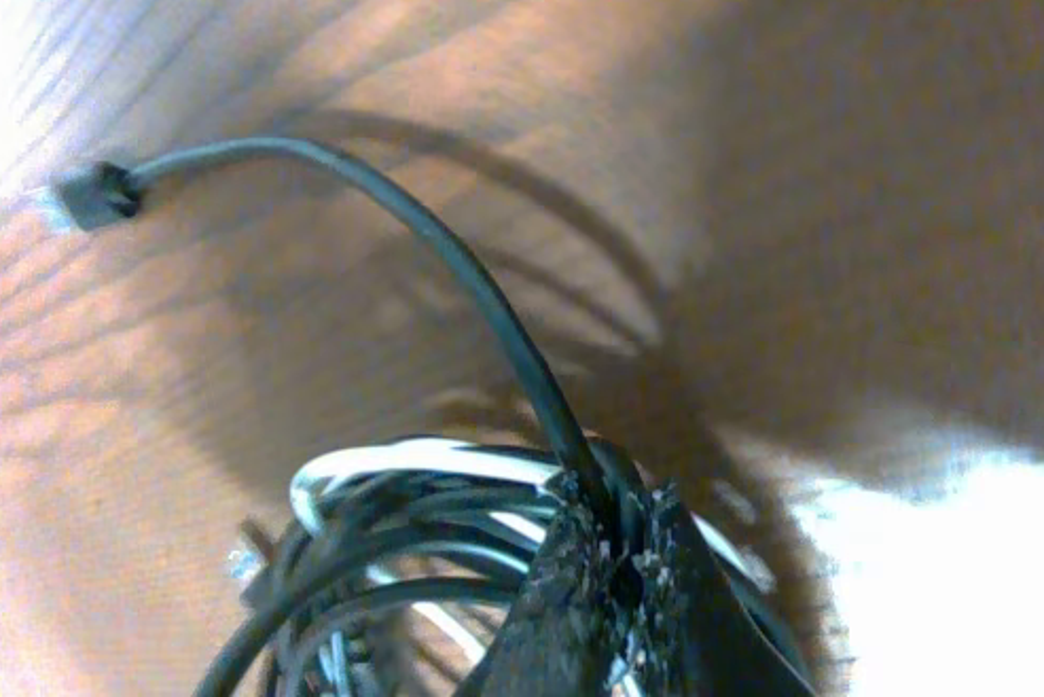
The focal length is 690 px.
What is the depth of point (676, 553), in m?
0.075
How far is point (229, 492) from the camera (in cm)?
19.3
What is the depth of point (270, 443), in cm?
17.6
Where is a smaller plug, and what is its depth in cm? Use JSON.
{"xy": [92, 200], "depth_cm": 17.9}
